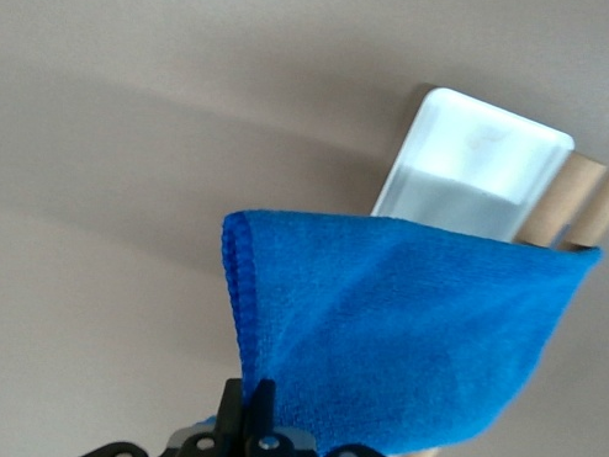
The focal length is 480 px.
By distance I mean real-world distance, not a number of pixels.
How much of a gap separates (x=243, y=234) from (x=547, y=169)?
264 mm

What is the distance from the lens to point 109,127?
0.33 meters

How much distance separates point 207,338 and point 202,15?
0.811 feet

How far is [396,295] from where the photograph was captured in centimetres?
19.5

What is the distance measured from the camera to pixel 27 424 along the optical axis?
16.93 inches

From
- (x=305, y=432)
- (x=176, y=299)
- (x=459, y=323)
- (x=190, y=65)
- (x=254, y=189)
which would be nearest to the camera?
(x=305, y=432)

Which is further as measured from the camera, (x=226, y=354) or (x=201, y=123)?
(x=226, y=354)

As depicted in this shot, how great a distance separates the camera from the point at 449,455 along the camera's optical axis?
45.3 cm

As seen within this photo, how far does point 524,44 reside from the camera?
1.036 feet

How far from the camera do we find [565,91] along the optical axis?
0.33 metres

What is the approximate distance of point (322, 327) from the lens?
0.576ft

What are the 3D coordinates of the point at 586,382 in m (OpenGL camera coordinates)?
(0.246, -0.135, -0.423)

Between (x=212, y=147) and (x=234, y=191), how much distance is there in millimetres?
36

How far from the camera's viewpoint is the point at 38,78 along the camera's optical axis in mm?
314

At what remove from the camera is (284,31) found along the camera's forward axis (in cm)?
30.8

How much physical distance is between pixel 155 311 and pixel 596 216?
1.021ft

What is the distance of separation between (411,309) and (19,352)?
363mm

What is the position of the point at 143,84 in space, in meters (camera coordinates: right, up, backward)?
(-0.108, 0.097, -0.318)

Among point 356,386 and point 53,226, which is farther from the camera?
point 53,226

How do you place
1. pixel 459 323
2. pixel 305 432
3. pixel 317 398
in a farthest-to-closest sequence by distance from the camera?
pixel 459 323
pixel 317 398
pixel 305 432

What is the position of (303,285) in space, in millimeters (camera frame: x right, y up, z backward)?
(0, -20, -170)

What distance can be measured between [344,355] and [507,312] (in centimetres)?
8.9
